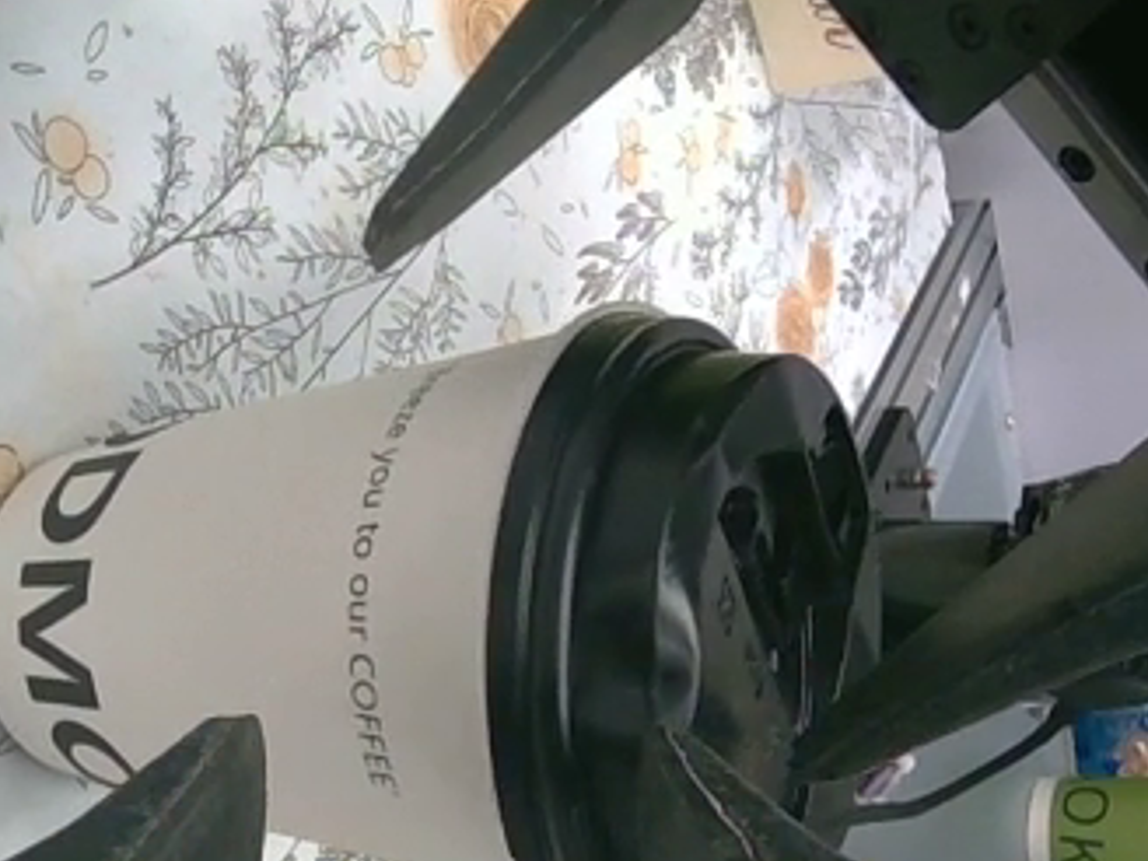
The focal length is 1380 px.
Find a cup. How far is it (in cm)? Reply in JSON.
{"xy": [463, 575], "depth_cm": 15.8}
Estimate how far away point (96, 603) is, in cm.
20.5
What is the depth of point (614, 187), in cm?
41.4
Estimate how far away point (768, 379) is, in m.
0.17
